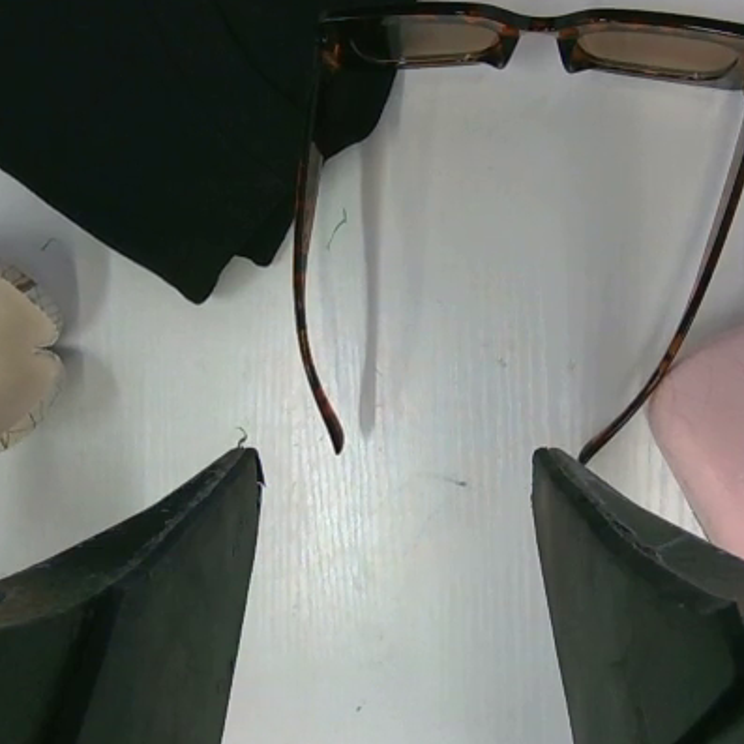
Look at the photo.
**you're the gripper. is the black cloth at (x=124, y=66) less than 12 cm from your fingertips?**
No

